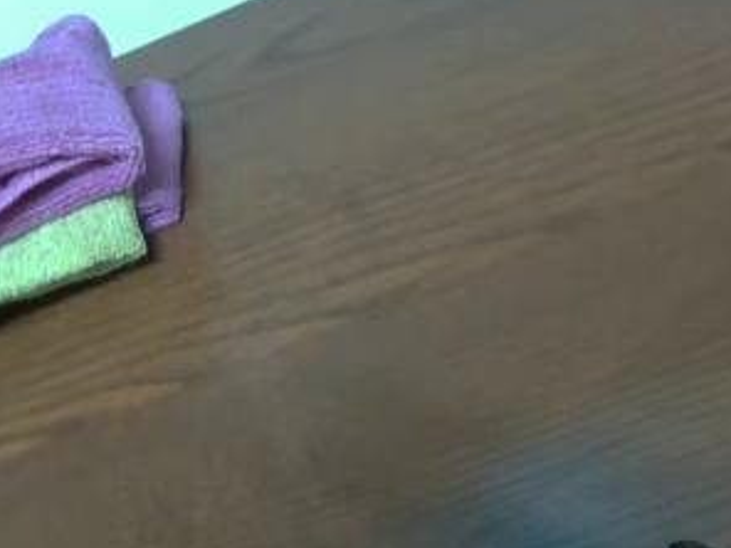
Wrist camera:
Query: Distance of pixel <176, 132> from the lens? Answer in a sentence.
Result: The estimated depth of pixel <176, 132> from the camera is 44.4 centimetres.
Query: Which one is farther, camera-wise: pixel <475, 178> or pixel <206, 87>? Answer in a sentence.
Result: Of pixel <475, 178> and pixel <206, 87>, the one farther from the camera is pixel <206, 87>.
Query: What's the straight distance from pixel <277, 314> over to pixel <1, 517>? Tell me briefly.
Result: Straight-line distance, pixel <277, 314> to pixel <1, 517>: 13.6 centimetres.
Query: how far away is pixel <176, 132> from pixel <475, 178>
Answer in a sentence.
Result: The distance separating pixel <475, 178> and pixel <176, 132> is roughly 17.6 centimetres.
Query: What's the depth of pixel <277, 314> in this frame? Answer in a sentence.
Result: The depth of pixel <277, 314> is 33.7 centimetres.
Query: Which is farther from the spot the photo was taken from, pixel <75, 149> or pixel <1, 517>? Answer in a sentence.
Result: Between pixel <75, 149> and pixel <1, 517>, the more distant from the lens is pixel <75, 149>.
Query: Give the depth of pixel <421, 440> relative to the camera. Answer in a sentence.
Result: The z-distance from the camera to pixel <421, 440> is 27.4 centimetres.
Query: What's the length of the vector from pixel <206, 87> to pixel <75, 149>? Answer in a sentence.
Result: The actual distance between pixel <206, 87> and pixel <75, 149> is close to 17.5 centimetres.
